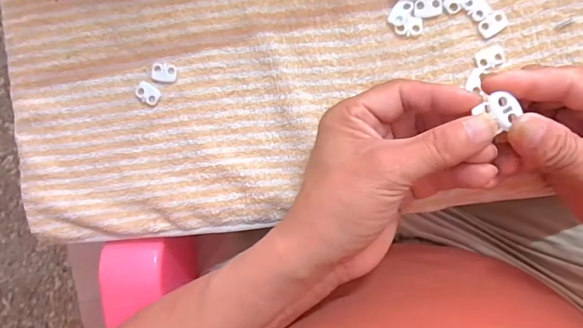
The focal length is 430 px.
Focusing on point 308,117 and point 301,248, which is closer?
point 301,248

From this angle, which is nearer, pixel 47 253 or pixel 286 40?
pixel 286 40

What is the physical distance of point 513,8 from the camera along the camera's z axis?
0.968 ft

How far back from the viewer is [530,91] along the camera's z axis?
23.4 centimetres

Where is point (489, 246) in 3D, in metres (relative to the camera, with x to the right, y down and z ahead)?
(0.164, 0.069, 0.370)

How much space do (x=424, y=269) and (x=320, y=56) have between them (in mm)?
163

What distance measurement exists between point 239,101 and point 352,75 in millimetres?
82

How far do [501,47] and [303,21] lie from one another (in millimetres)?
135

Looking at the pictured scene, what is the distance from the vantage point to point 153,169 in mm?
313

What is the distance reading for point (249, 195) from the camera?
0.310m

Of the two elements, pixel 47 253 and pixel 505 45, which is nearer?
pixel 505 45

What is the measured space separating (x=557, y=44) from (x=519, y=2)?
0.038 metres

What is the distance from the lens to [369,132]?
0.249 meters

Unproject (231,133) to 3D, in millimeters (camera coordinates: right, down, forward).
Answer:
(-43, -22, 310)

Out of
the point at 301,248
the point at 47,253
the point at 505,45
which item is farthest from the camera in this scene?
the point at 47,253

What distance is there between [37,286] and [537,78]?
939 mm

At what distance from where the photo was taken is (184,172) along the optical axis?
31.2 centimetres

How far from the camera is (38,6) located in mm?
311

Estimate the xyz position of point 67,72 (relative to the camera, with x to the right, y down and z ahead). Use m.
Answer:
(-0.166, -0.068, 0.313)

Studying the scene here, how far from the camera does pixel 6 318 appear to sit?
0.879 m

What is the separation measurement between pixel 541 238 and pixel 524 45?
166mm

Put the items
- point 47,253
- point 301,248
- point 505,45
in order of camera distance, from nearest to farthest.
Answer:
1. point 301,248
2. point 505,45
3. point 47,253

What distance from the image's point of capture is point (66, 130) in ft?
1.038
